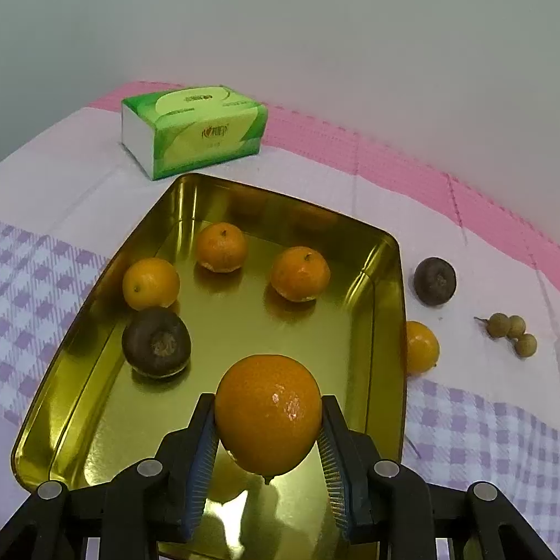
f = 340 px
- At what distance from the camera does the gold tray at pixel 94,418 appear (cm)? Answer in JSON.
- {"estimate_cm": 17.2}
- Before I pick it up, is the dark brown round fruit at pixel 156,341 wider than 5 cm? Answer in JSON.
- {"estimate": false}
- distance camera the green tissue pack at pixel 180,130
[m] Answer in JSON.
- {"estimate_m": 0.271}
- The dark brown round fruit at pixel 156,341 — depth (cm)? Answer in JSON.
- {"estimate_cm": 18.0}
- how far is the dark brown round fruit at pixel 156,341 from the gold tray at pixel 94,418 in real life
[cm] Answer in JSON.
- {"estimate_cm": 6.0}
